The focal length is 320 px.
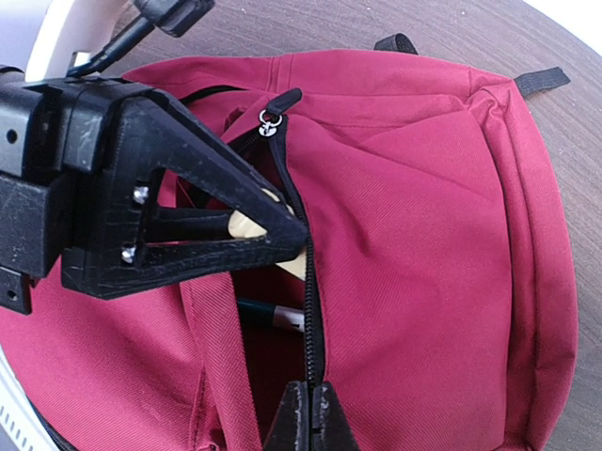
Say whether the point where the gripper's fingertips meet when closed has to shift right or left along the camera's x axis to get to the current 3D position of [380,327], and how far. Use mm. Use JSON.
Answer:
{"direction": "right", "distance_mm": 33}

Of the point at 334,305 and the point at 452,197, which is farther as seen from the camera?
the point at 452,197

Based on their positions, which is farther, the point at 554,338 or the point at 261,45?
the point at 261,45

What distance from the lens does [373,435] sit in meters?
0.120

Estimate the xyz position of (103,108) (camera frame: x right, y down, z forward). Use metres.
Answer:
(-0.049, -0.028, 0.063)

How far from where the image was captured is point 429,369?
139mm

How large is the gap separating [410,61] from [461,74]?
0.043 metres

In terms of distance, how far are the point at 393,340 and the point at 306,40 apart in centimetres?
28.4

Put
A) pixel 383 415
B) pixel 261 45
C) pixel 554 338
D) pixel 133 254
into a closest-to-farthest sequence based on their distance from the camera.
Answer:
pixel 133 254 < pixel 383 415 < pixel 554 338 < pixel 261 45

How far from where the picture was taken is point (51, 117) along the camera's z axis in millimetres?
58

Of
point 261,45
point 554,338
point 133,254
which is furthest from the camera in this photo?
point 261,45

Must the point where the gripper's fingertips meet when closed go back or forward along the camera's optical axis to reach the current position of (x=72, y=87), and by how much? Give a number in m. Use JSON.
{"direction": "back", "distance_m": 0.030}

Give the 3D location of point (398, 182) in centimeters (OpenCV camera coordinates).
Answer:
(5.1, -2.2, 17.0)

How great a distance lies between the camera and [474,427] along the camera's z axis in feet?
0.436

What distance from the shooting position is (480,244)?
16.7cm

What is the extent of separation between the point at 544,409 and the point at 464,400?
0.079 metres

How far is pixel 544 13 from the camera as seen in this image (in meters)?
0.310

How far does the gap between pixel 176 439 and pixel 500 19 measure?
527 mm

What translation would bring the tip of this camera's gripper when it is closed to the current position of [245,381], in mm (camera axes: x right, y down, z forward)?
(-26, 11, 27)

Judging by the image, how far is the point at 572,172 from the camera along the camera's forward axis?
0.239 meters

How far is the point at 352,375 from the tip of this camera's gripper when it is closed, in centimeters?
4.3

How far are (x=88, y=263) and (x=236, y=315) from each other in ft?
0.213

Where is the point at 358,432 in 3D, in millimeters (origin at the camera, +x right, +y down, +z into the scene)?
(23, 92, 118)

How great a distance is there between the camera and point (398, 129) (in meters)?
0.206

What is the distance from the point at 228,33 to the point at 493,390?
386mm

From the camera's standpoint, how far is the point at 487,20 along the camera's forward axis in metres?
0.297

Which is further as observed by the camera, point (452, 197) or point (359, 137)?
point (359, 137)
